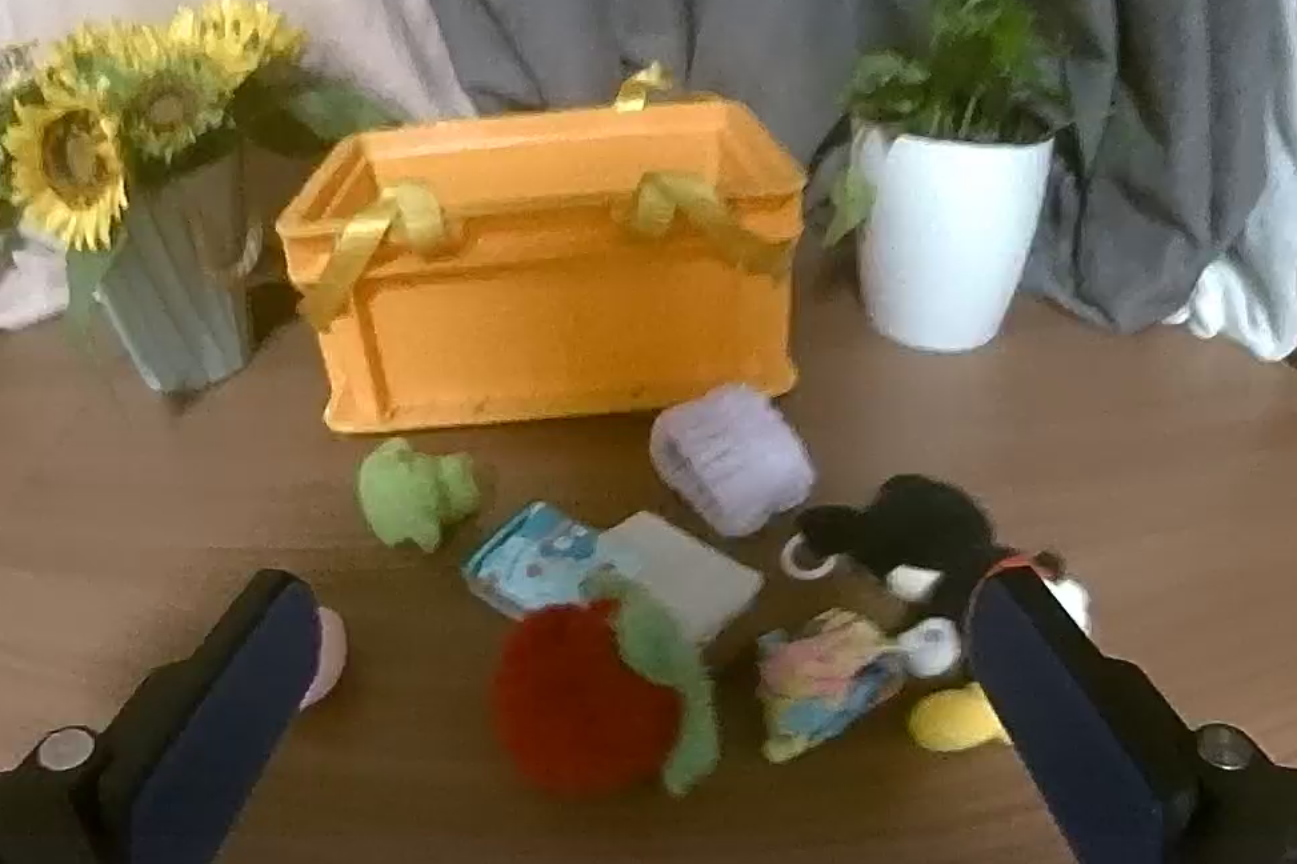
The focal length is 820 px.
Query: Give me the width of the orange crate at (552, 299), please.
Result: 27.4 centimetres wide.
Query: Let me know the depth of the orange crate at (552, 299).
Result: 44.8 centimetres.
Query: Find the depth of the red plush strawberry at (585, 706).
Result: Looks like 26.6 centimetres.
